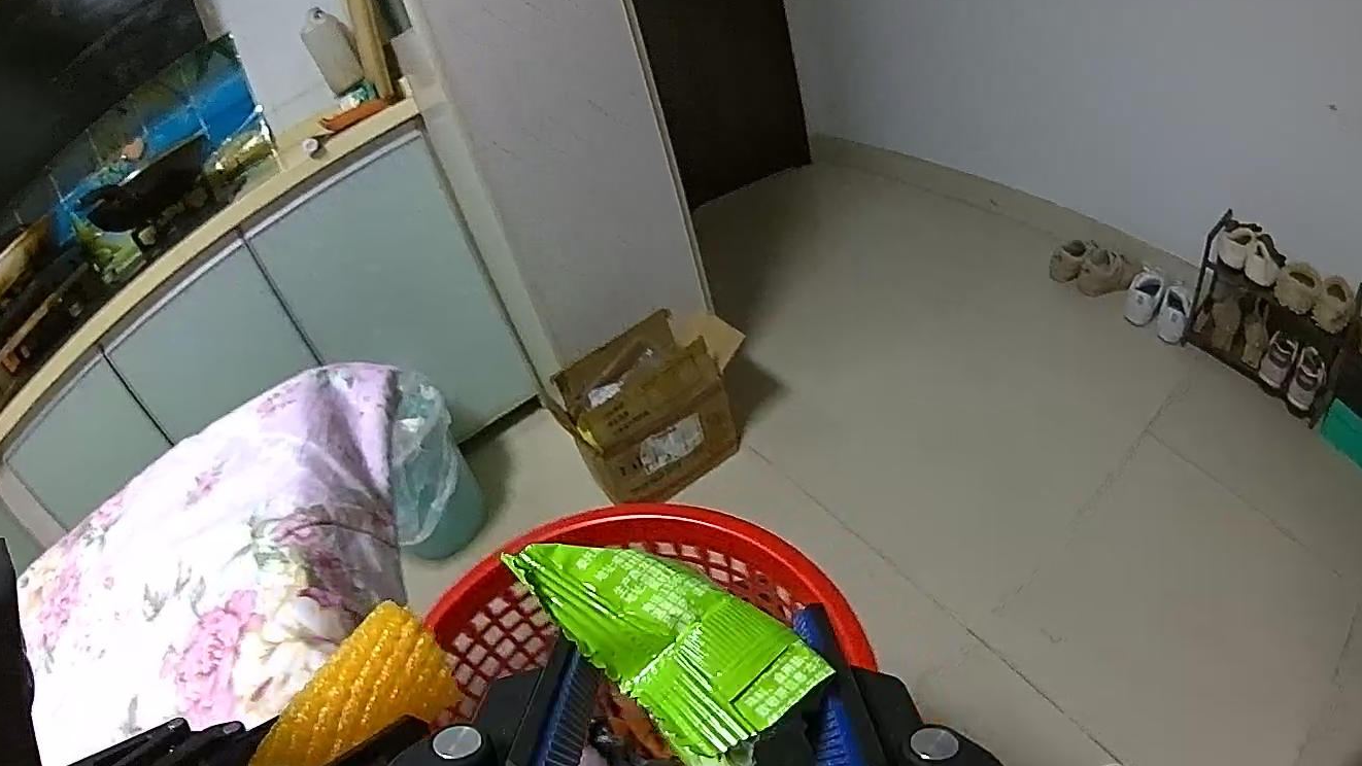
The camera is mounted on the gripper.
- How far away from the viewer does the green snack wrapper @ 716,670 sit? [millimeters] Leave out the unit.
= 93
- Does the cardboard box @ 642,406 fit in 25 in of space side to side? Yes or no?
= Yes.
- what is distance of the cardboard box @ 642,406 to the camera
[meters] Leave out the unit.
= 1.039
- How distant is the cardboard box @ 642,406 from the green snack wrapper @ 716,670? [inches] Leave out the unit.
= 37.8
